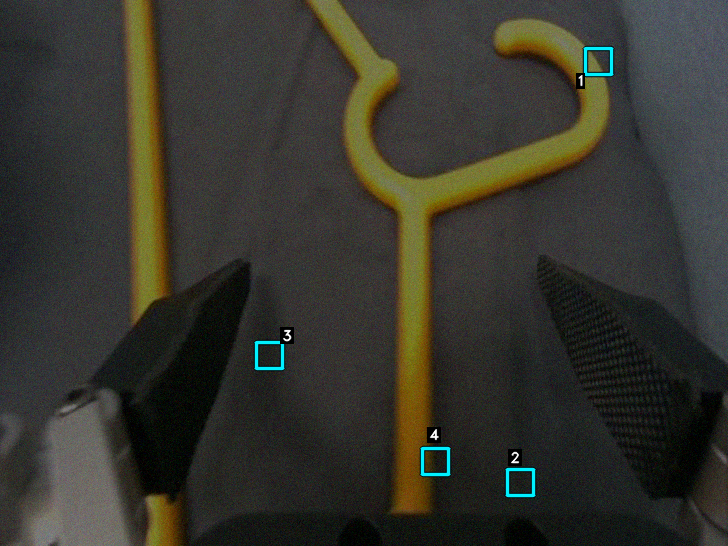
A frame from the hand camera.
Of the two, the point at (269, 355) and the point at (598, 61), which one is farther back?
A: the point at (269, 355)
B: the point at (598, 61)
B
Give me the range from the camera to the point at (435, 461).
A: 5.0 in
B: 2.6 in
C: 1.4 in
A
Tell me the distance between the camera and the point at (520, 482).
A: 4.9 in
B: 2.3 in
A
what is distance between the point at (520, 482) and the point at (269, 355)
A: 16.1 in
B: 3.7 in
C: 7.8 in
B
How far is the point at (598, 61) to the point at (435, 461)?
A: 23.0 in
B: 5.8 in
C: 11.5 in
B
